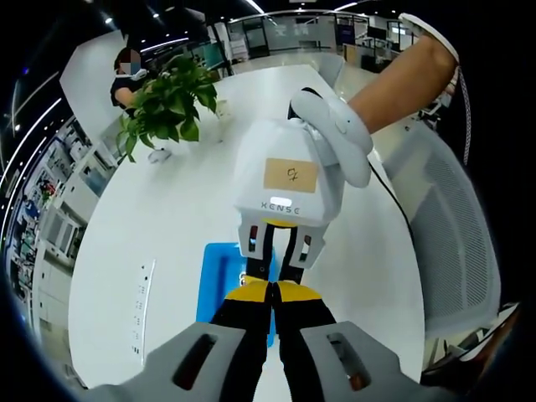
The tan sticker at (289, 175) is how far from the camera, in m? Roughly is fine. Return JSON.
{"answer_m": 0.09}

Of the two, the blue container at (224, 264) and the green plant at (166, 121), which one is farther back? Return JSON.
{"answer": "green plant"}

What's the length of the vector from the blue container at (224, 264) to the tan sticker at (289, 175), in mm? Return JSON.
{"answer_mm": 284}

